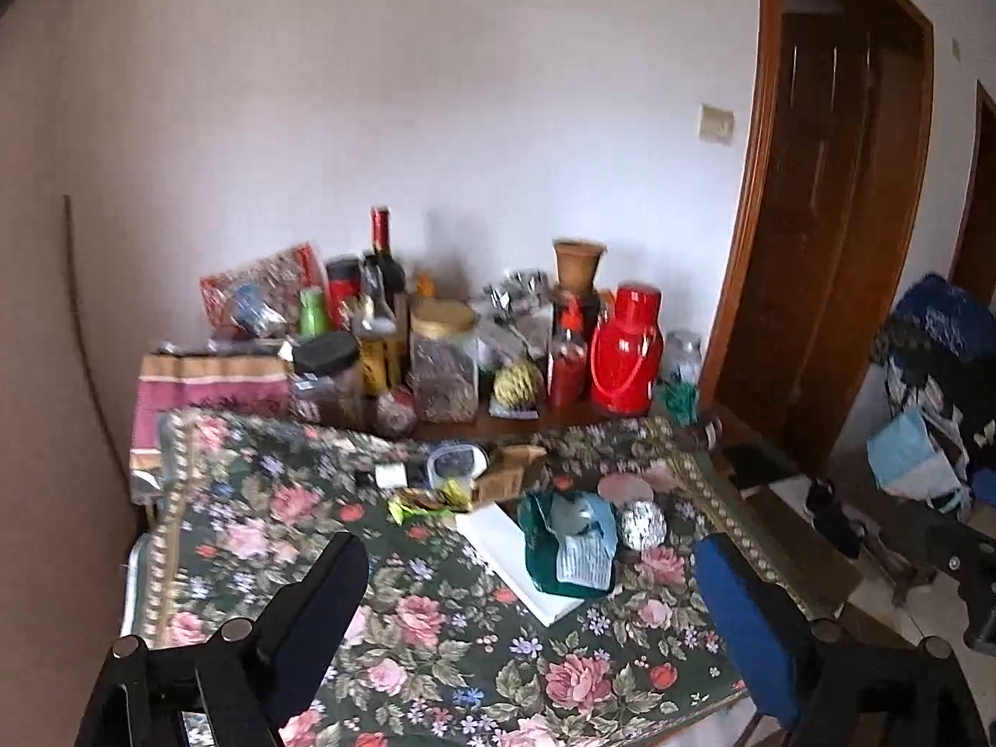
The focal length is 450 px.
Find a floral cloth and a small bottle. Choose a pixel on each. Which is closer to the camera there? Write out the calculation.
Floral cloth: pixel (444, 687), depth ~ 32.9 cm
Small bottle: pixel (568, 348), depth ~ 66.0 cm
Compare the depths: 32.9 < 66.0
Closer: floral cloth
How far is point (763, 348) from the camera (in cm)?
180.5
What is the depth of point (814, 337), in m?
1.551
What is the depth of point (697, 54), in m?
0.653
